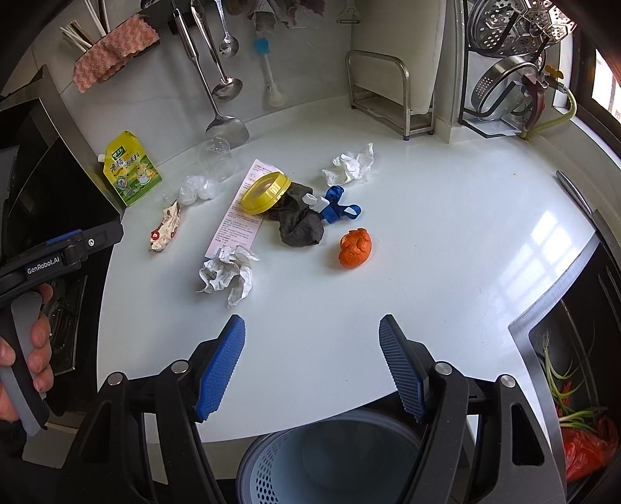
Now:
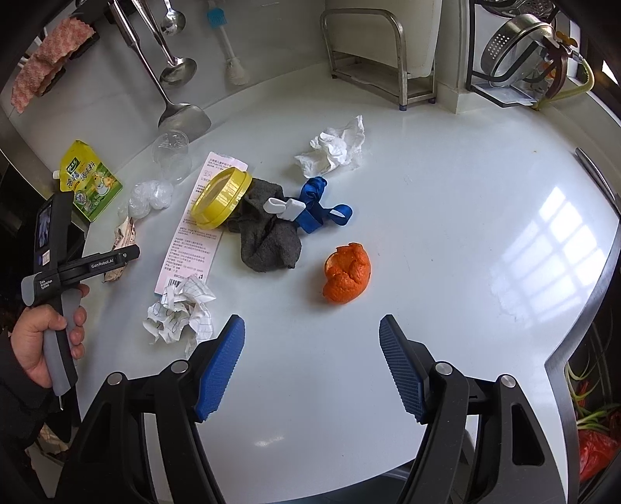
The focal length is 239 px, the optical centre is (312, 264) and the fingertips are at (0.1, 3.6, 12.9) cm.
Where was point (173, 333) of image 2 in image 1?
[223, 282]
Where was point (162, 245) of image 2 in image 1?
[210, 225]
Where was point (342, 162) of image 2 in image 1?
[355, 176]
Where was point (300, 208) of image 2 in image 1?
[326, 204]
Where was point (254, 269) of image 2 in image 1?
[288, 244]
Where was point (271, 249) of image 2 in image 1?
[303, 229]
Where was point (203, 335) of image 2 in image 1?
[246, 286]
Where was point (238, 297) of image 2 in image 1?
[273, 264]
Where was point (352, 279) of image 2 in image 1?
[359, 249]
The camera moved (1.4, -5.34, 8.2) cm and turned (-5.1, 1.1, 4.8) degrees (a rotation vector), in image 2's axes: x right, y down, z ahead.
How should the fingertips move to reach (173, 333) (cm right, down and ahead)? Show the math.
Match in image 1: (223, 282)
Lens distortion: too large to triangulate
Depth ≈ 17.2 cm
Right of the camera ≈ -11.8 cm
Down from the camera ≈ 6.0 cm
From the fingertips = (right, down, depth) - fingertips = (-11.8, 6.0, 17.2) - (0.1, 3.6, 12.9) = (-11.9, 2.4, 4.3) cm
Between the fingers? no
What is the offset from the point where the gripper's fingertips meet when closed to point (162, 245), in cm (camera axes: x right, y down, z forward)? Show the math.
Match in image 1: (210, 225)
Lens distortion: too large to triangulate
Depth ≈ 26.9 cm
Right of the camera ≈ -19.8 cm
Down from the camera ≈ -2.5 cm
From the fingertips = (right, down, depth) - fingertips = (-19.8, -2.5, 26.9) - (0.1, 3.6, 12.9) = (-19.9, -6.1, 14.0) cm
Between the fingers? no
